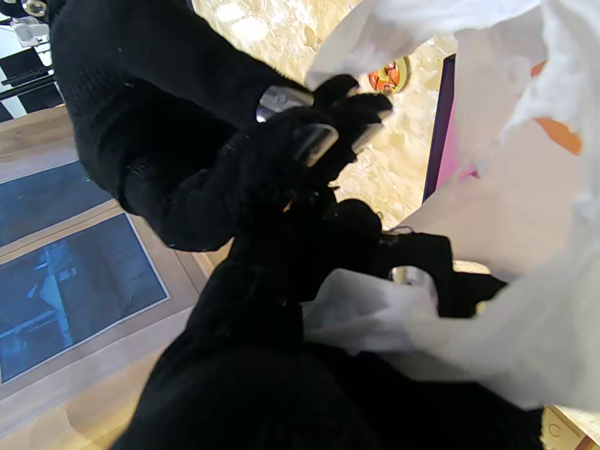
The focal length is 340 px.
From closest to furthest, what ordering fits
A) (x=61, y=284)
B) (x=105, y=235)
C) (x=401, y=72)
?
1. (x=401, y=72)
2. (x=61, y=284)
3. (x=105, y=235)

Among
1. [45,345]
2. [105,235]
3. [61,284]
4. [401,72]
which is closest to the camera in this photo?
[401,72]

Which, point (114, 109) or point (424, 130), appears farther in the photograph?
point (424, 130)

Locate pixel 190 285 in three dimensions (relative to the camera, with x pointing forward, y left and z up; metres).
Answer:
(0.522, 0.166, -0.092)

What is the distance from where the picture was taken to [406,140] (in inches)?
14.92

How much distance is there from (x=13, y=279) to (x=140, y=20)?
24.23 inches

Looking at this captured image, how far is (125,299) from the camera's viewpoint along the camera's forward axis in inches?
19.93

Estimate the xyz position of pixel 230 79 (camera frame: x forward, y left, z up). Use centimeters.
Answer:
(10.2, 2.0, 4.3)

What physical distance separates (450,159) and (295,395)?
0.266 m

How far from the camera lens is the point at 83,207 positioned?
0.680 m

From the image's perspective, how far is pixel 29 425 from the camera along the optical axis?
0.386 metres

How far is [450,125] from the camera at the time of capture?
25.3cm

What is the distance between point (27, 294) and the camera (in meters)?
0.520

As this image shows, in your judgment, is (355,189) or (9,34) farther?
(9,34)

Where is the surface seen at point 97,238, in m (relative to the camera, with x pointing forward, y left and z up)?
(0.600, 0.354, -0.024)

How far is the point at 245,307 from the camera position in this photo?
74 millimetres

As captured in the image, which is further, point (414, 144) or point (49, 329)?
point (49, 329)

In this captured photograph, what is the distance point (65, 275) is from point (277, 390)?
2.011 feet

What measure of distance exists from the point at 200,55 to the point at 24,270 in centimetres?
62.9

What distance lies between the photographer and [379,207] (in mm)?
485

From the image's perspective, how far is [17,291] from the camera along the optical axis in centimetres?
52.5

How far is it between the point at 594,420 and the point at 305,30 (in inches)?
21.70

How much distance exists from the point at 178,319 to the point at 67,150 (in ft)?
2.075
